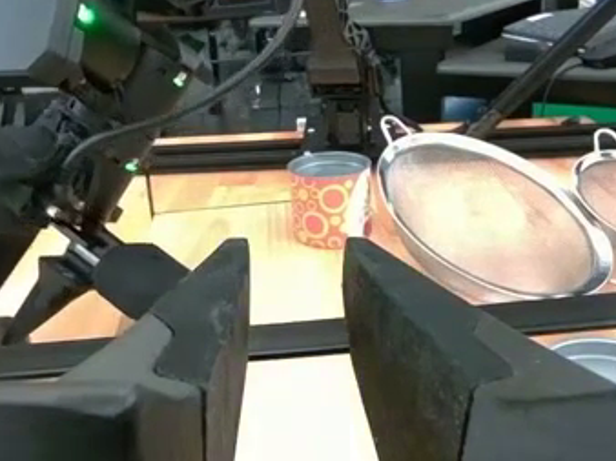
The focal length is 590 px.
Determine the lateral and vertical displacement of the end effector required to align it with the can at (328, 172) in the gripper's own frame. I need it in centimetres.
Right by 5.8cm; down by 11.1cm

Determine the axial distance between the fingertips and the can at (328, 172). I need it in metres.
0.330m

